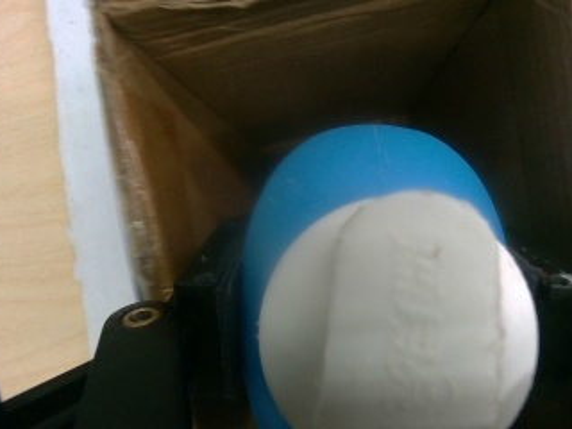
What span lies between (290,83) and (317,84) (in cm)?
1.1

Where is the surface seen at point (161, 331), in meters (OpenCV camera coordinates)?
(-0.020, 0.019, 0.066)

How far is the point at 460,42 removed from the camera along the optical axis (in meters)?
0.12

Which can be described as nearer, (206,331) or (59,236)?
(206,331)

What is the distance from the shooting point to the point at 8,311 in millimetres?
276

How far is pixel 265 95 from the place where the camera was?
0.452ft

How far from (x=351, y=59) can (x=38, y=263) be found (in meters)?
0.25

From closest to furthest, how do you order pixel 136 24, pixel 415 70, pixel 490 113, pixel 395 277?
pixel 395 277, pixel 136 24, pixel 490 113, pixel 415 70

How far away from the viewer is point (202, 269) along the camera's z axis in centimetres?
7.7

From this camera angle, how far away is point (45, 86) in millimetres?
276

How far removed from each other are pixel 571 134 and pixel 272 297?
0.07m

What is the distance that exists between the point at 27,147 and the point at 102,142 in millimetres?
57

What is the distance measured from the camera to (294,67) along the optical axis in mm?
118

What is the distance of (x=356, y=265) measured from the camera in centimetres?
6.1

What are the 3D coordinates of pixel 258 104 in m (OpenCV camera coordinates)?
(-0.010, -0.041, 0.145)

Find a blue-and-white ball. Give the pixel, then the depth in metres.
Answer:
[383, 288], 0.059 metres

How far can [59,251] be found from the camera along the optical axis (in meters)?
0.27

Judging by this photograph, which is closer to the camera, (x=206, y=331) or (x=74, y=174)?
(x=206, y=331)
